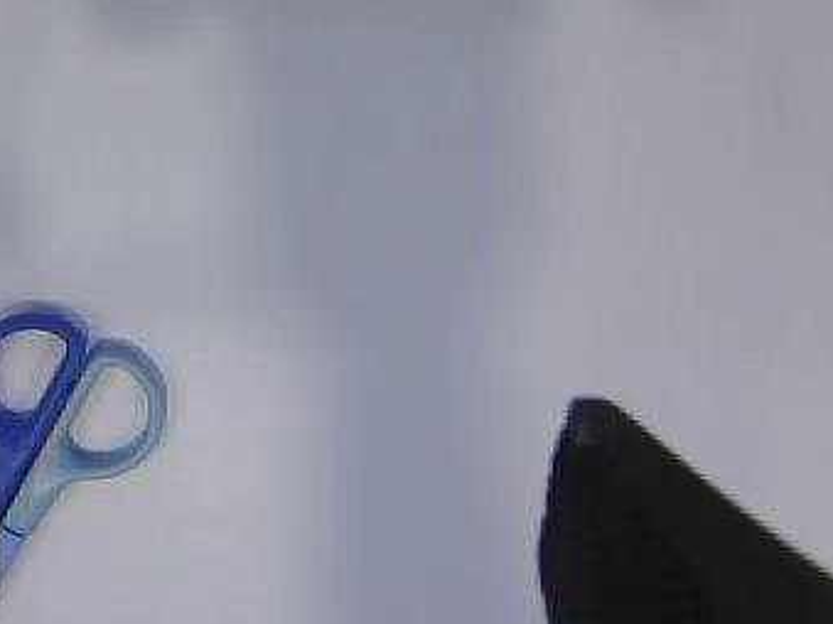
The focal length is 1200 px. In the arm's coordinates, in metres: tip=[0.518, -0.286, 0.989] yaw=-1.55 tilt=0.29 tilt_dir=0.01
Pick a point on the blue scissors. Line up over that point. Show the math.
Blue scissors: at (35, 458)
Where the gripper would land: (244, 176)
Error right in the picture ~ -0.055 m
Error up in the picture ~ -0.073 m
Picture right, in the arm's axes = (cos(yaw), sin(yaw)) = (cos(-1.55), sin(-1.55)) = (0.021, -1.000)
Picture up, in the arm's axes = (-sin(yaw), cos(yaw)) = (1.000, 0.021)
Move = error right * picture right + error up * picture up = -0.055 * (0.021, -1.000) + (-0.073) * (1.000, 0.021) = (-0.074, 0.053) m
Target = tip + move = (0.518, -0.286) + (-0.074, 0.053) = (0.444, -0.233) m
Distance to move = sqrt((-0.074)**2 + 0.053**2) = 0.091 m
Lined up before the move (within 0.02 m)? 0.091 >= 0.02, so no
